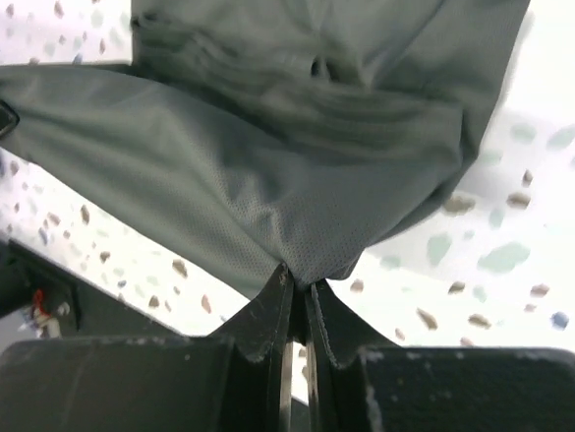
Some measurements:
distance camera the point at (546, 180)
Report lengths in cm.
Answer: Maybe 18.8 centimetres.
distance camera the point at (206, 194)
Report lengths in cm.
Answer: Maybe 16.6 centimetres.
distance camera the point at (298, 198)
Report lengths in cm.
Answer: Maybe 14.5 centimetres.
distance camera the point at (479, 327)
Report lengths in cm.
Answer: Maybe 23.1 centimetres.
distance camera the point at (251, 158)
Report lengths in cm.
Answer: Maybe 16.5 centimetres.
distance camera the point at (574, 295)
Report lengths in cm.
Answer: Maybe 19.8 centimetres.
